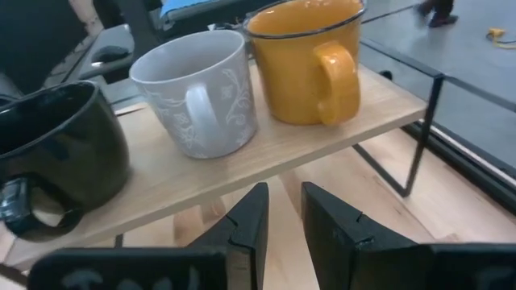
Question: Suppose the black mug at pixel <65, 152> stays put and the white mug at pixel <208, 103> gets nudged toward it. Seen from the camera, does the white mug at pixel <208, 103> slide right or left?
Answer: left

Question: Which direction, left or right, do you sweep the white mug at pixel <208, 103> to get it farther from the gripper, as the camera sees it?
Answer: left

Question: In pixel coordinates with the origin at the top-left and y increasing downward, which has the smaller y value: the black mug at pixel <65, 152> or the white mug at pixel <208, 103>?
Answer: the white mug

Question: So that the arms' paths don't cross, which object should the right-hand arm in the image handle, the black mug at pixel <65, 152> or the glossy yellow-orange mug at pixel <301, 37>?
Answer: the glossy yellow-orange mug

